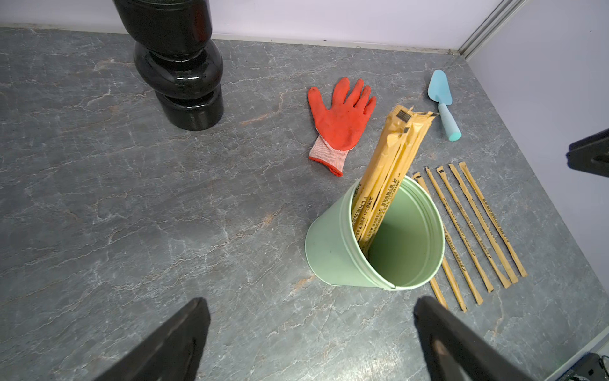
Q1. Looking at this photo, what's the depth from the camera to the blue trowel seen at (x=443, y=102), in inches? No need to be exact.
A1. 21 inches

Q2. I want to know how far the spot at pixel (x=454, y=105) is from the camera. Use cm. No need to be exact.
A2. 56 centimetres

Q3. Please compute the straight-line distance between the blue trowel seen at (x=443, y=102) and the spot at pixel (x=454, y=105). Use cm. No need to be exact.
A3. 6 centimetres

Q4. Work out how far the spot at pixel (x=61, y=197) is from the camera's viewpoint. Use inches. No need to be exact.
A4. 11 inches

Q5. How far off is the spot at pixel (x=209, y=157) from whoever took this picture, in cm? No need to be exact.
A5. 34 centimetres

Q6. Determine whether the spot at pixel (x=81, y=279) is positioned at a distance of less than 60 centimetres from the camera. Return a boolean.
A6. true

